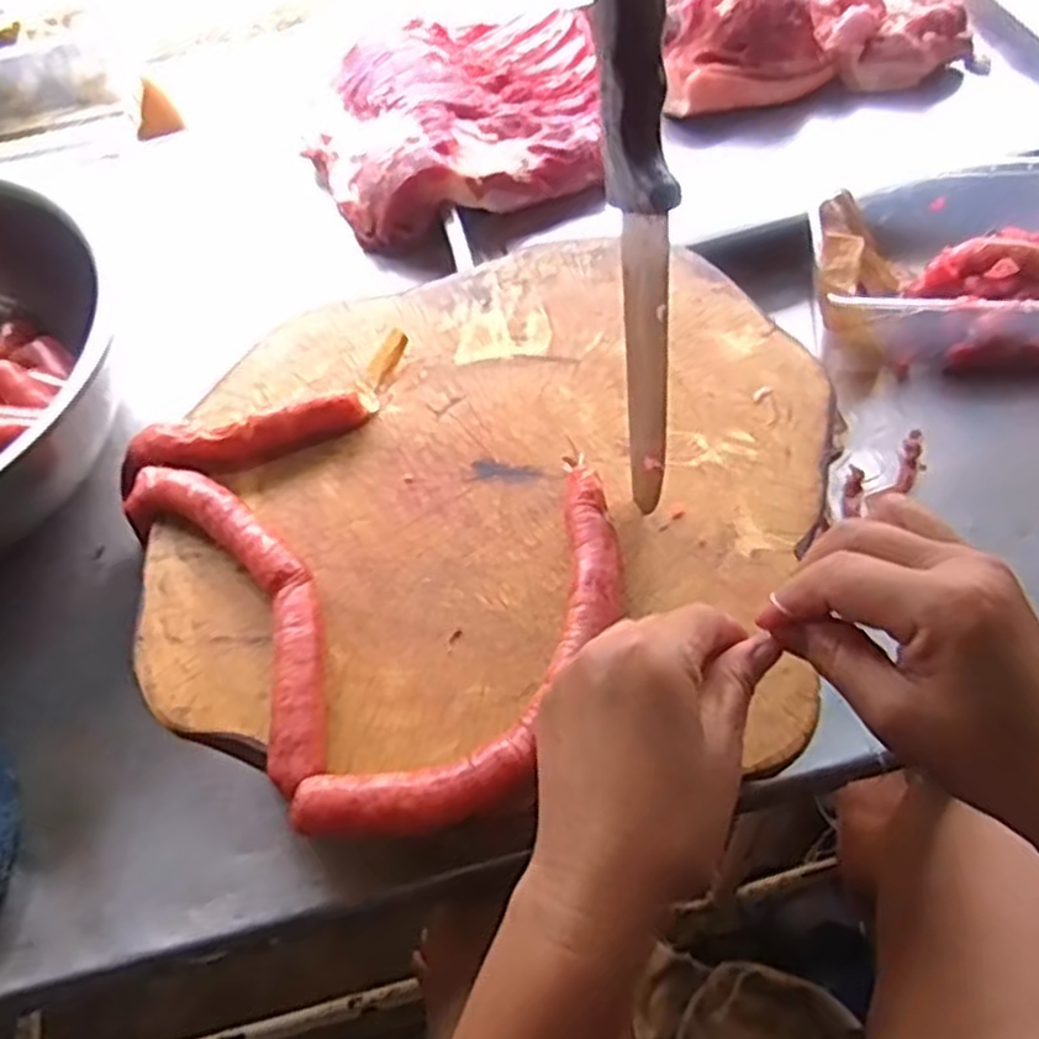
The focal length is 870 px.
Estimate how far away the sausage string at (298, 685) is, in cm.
48.3
